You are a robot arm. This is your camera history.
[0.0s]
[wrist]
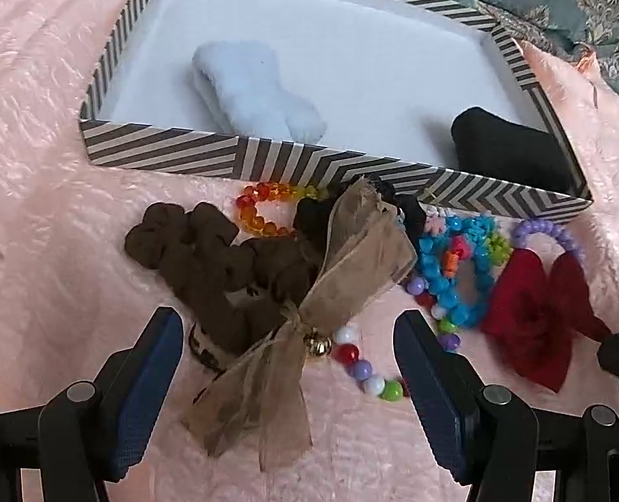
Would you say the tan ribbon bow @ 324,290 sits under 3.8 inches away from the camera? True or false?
False

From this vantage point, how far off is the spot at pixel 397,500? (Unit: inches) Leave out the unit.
5.7

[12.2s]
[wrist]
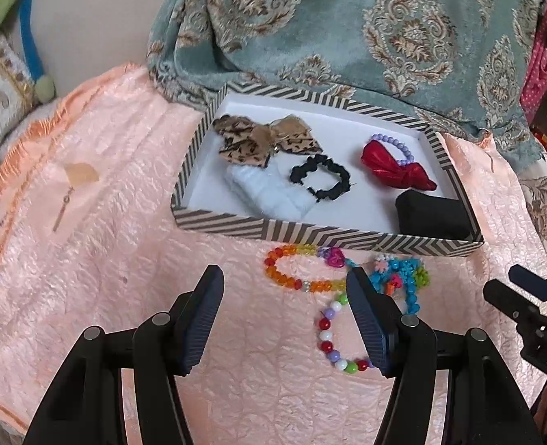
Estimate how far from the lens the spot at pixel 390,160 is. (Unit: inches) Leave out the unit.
10.7

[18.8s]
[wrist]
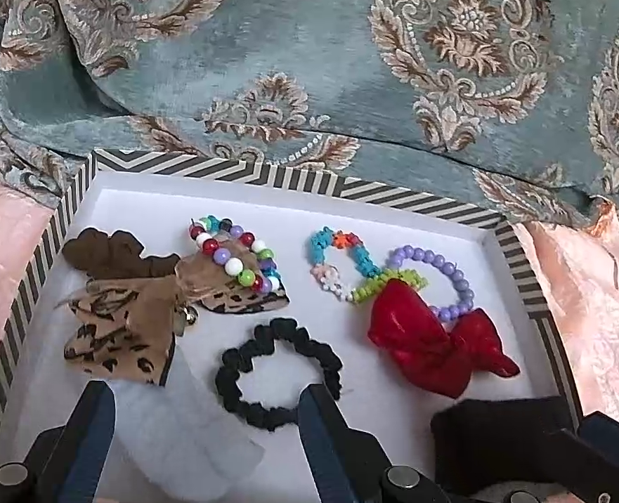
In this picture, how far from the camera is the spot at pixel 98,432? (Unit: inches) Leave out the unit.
3.4

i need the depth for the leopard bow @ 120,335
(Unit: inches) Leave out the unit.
6.5

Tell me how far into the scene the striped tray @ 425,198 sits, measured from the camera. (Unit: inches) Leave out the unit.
12.9

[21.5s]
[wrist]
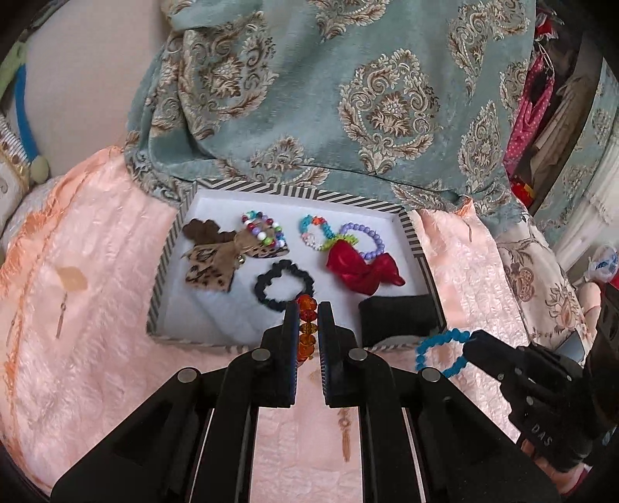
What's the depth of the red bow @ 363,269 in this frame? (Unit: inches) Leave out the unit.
11.2

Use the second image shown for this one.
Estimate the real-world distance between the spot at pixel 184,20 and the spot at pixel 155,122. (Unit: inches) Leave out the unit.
7.2

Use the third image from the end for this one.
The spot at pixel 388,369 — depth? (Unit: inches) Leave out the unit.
2.4

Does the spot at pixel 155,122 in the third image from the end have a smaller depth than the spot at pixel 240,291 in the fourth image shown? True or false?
False

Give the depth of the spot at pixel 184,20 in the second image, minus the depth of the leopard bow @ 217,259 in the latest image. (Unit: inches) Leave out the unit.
2.7

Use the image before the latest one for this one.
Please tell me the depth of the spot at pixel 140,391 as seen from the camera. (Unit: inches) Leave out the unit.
6.3

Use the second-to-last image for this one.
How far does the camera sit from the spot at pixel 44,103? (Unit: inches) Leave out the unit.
12.1

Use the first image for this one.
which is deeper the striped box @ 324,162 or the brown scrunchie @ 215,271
striped box

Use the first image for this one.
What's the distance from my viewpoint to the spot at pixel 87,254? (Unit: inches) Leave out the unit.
6.2

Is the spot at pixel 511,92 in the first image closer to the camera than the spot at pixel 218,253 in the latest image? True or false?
False

